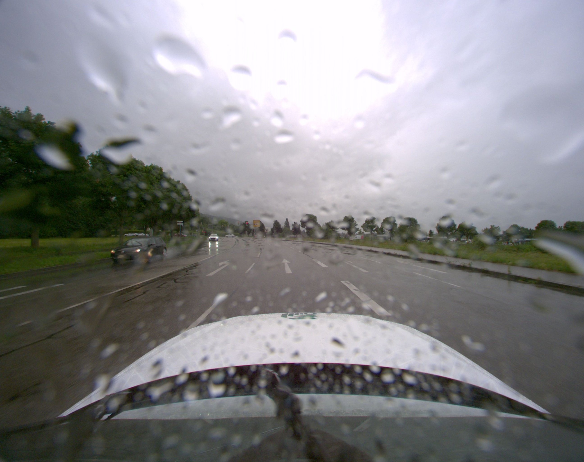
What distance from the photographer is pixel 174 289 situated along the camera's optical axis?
21.8 feet

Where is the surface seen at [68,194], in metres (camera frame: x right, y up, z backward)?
(-17.22, 2.64, -16.53)

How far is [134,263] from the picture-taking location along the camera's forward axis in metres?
13.2

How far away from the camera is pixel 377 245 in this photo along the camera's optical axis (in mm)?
25743

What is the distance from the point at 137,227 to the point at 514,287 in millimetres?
85833

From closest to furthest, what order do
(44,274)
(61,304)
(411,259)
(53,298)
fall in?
(61,304)
(53,298)
(44,274)
(411,259)

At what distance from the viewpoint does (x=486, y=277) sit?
9.30 metres

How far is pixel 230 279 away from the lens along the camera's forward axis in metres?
7.86

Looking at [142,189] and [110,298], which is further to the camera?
[142,189]

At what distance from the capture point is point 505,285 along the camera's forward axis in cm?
709

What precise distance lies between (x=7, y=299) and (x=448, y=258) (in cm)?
1892

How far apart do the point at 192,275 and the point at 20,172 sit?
14.7 meters

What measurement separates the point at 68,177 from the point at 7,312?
1660 cm

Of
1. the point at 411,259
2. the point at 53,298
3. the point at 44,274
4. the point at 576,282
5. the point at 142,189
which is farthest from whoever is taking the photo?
the point at 142,189

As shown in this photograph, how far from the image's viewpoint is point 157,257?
14.9 meters

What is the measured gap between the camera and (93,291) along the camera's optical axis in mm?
6494

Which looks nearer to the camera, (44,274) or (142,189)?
(44,274)

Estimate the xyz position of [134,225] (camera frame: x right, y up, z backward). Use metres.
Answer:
(-50.38, 1.34, -68.19)

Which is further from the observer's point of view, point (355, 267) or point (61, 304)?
point (355, 267)

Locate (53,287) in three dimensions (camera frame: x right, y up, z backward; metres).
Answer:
(-7.67, -1.79, -6.91)

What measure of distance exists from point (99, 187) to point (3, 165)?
5.10 meters

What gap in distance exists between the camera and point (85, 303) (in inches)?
212

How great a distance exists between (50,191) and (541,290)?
2660cm
